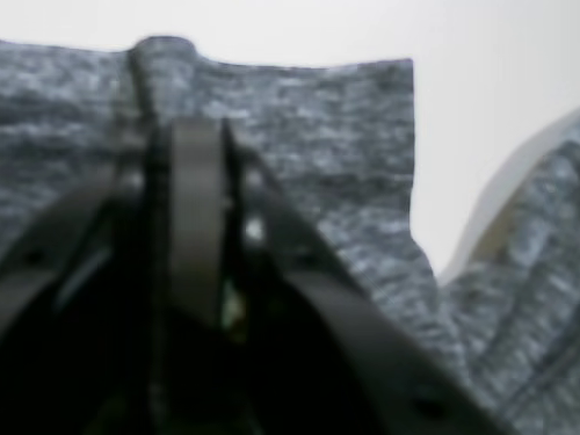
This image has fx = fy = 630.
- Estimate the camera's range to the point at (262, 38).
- 11.7 cm
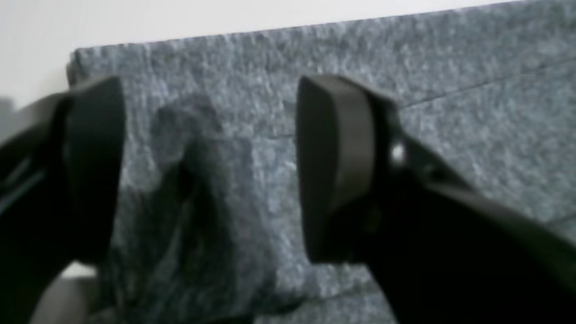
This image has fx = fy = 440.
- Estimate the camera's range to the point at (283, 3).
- 19.5 cm
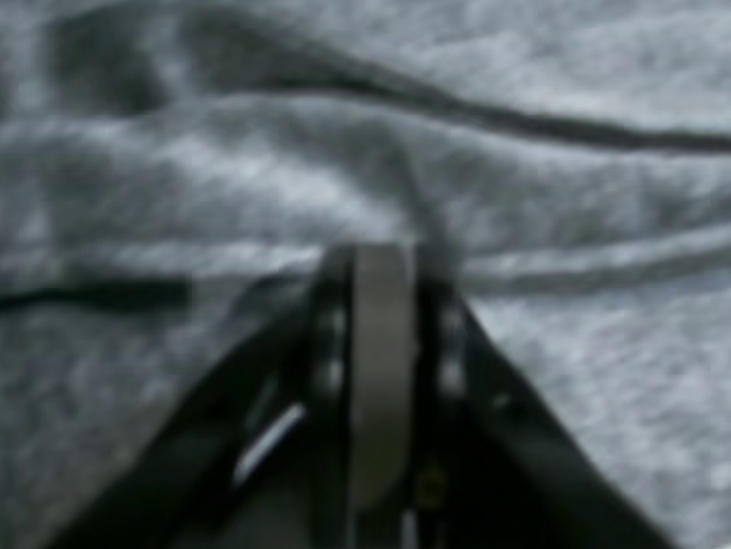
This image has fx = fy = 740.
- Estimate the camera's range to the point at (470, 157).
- 14.2 cm
